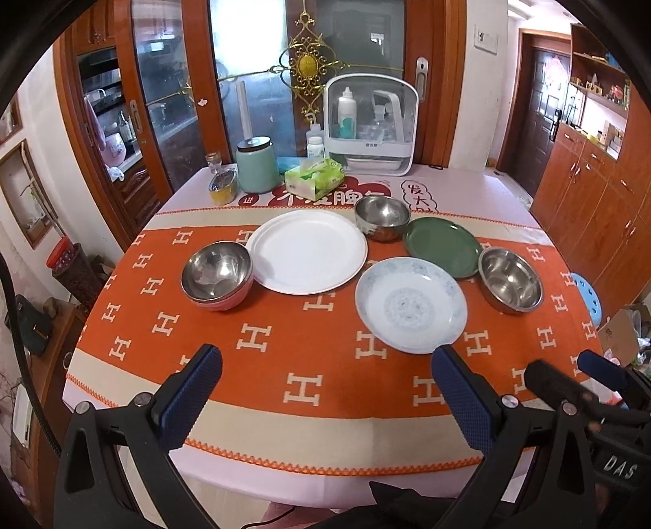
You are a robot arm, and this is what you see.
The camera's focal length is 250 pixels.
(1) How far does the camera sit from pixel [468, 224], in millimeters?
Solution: ~530mm.
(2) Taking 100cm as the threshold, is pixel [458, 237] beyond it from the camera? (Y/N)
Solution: N.
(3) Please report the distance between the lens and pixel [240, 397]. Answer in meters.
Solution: ~0.296m.
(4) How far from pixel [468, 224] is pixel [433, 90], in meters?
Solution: ~0.457m.
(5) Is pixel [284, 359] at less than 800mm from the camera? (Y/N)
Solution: Y.
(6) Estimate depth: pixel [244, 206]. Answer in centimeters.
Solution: ~60.0cm.
